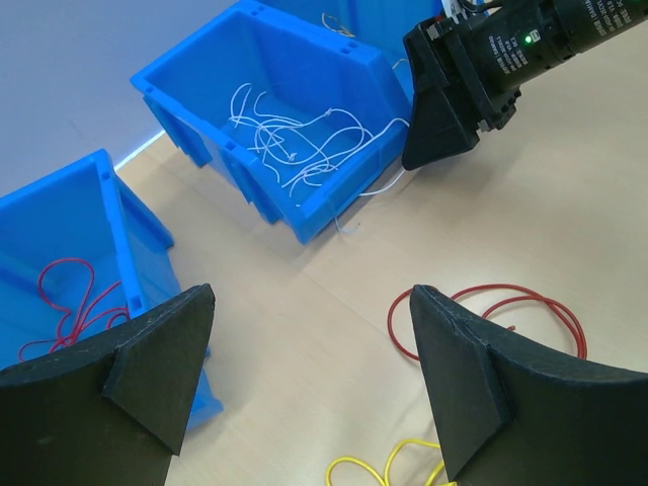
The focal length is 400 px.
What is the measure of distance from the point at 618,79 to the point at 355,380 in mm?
429

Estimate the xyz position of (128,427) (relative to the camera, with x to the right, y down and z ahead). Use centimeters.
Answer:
(-4.5, 4.1, 8.9)

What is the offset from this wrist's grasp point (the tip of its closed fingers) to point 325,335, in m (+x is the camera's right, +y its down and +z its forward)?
(0.005, 0.059, 0.196)

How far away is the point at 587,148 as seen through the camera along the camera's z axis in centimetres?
39.3

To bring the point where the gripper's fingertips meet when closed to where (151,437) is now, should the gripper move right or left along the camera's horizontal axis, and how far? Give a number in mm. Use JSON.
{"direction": "left", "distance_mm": 39}

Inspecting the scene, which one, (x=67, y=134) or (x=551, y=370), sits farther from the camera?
(x=67, y=134)

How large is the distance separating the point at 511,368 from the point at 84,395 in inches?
3.14

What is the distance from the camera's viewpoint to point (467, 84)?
0.289 meters

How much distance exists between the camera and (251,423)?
12.58 inches

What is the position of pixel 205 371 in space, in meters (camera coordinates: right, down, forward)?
(-0.107, 0.108, 0.347)

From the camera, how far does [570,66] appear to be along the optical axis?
45.1cm

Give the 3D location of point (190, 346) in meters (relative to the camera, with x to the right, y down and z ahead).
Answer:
(-0.044, 0.032, 0.129)

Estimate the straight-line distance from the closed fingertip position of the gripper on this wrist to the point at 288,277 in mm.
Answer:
233

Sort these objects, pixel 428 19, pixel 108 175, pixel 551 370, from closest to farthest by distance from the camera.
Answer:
pixel 551 370
pixel 428 19
pixel 108 175

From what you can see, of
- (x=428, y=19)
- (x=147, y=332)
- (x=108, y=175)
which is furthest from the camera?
(x=108, y=175)

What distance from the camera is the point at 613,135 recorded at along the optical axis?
0.395 metres

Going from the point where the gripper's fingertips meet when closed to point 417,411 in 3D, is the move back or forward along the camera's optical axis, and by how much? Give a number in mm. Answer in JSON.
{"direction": "forward", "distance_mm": 153}

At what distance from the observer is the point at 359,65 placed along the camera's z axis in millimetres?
350

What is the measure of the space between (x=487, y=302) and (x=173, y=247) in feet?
1.036

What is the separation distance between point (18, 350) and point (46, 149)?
232 mm

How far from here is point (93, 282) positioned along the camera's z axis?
1.351ft

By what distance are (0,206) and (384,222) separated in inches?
13.46

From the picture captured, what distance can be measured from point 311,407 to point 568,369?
0.276 meters

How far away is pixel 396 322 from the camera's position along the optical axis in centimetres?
34.0

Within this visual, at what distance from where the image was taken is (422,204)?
0.394 metres

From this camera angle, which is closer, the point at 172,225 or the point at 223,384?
the point at 223,384

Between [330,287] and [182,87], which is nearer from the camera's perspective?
[330,287]
